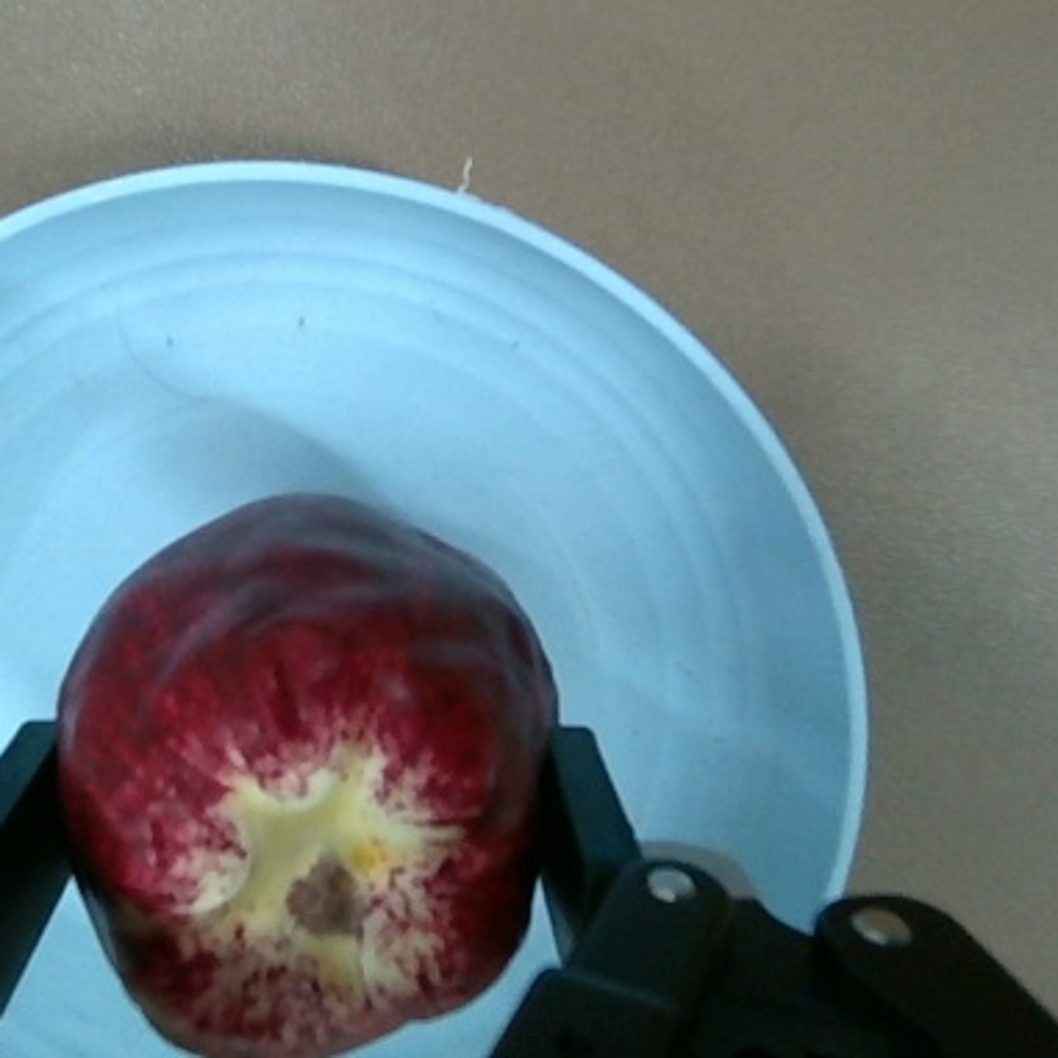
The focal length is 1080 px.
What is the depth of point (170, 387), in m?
0.191
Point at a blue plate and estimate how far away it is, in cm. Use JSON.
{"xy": [34, 448], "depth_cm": 19.2}
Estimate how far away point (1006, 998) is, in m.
0.094
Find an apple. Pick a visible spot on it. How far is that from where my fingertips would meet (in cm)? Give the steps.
Where the fingertips would meet: pixel (304, 810), depth ≈ 16.4 cm
Apple: pixel (312, 767), depth ≈ 11.7 cm
Forward = object depth − fingertip depth = 11.7 − 16.4 = -4.7 cm
Right of the fingertips ≈ 0.4 cm
Down from the fingertips ≈ -2.3 cm
Straight-line distance = √(forward² + right² + down²) = √((-4.7)² + 0.4² + (-2.3)²) = 5.2 cm
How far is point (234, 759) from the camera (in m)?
0.117
